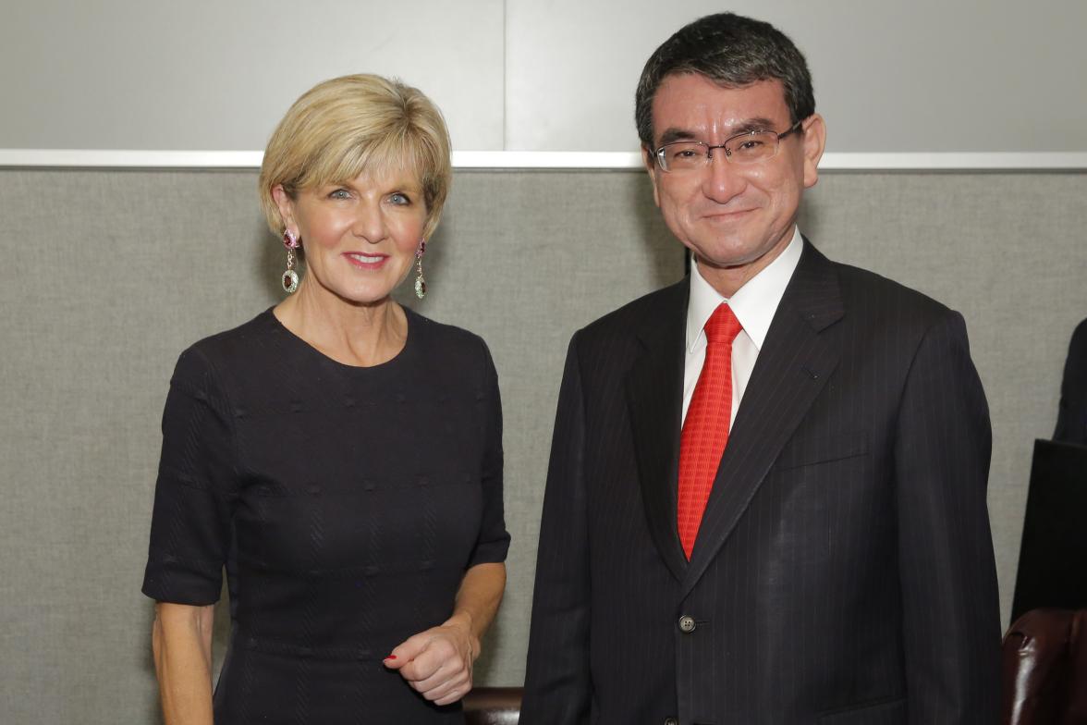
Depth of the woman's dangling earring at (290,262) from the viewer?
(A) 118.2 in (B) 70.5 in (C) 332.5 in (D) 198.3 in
B
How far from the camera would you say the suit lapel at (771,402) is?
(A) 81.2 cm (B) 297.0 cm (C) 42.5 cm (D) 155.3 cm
D
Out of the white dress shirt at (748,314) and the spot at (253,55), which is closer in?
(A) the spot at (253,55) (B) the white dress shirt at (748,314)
B
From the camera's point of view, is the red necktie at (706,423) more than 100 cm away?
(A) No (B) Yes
B
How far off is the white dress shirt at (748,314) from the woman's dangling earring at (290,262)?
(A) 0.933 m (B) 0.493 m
B
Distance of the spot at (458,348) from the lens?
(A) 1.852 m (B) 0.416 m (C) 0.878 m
A
